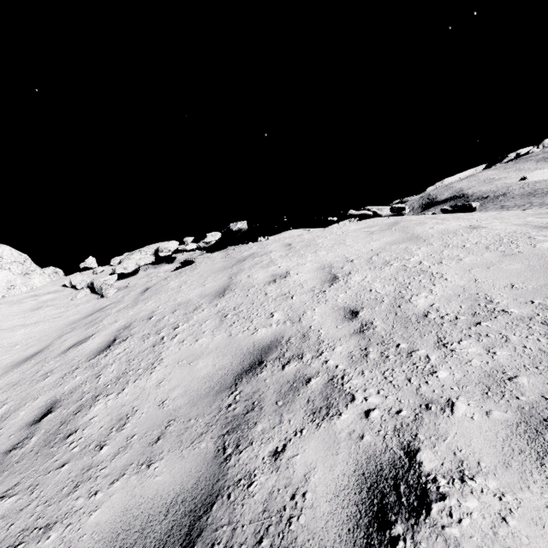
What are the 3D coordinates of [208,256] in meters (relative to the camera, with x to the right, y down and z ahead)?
(-2.79, -0.75, 11.66)

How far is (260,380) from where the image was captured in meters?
2.85

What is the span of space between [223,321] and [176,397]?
1477 millimetres

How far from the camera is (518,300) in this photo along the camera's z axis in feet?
9.30

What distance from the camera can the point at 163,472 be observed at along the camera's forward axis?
81.0 inches

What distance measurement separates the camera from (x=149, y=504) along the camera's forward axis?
1.82 m

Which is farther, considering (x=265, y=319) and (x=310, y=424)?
(x=265, y=319)

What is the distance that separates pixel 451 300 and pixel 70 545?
391 cm

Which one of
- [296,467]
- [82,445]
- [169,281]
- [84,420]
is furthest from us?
[169,281]

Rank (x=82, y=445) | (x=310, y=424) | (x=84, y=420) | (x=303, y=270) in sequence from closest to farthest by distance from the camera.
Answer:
(x=310, y=424) → (x=82, y=445) → (x=84, y=420) → (x=303, y=270)

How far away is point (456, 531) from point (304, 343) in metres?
2.13

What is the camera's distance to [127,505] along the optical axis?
1872 mm

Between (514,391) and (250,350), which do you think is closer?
(514,391)

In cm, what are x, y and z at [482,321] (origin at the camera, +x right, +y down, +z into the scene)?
(202, 46, 266)

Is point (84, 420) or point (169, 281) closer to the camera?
point (84, 420)

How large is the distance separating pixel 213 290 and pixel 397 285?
11.6 feet

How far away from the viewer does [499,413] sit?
5.46ft

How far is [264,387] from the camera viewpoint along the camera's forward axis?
2705mm

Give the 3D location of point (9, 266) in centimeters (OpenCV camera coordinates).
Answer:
(-987, -27, 1024)

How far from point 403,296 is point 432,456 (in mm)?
2349

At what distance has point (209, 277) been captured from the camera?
6633 millimetres

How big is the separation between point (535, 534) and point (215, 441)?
1897mm

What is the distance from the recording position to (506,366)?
201 centimetres
